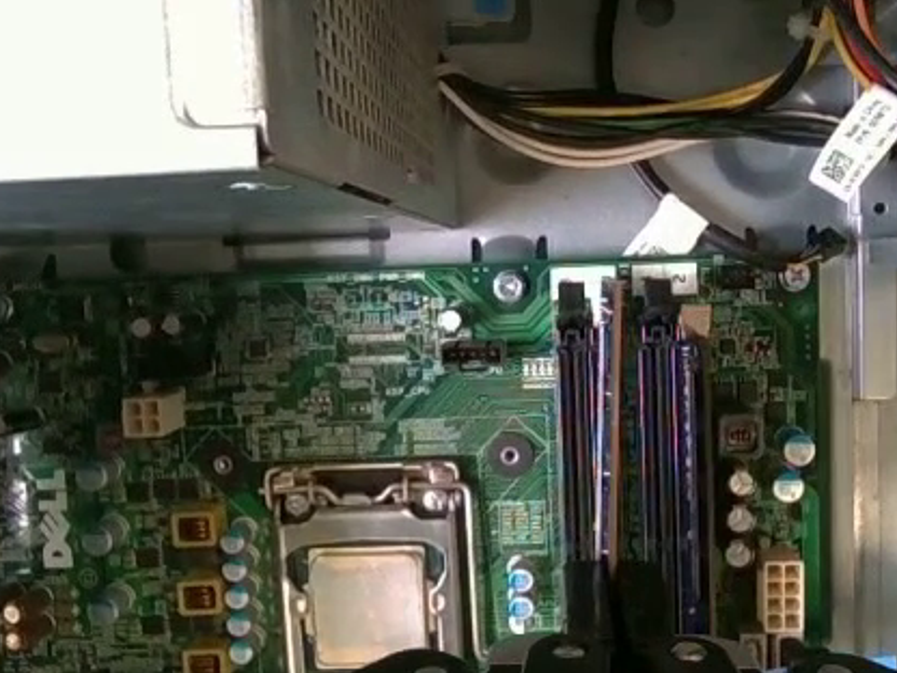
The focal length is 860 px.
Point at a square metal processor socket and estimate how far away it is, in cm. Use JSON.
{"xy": [371, 613], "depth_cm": 22.0}
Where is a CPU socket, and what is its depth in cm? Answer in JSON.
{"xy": [376, 538], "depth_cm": 21.8}
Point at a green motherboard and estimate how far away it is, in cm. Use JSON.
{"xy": [126, 473], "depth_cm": 22.2}
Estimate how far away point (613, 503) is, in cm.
19.3
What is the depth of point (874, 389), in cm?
22.4
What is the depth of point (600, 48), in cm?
21.9
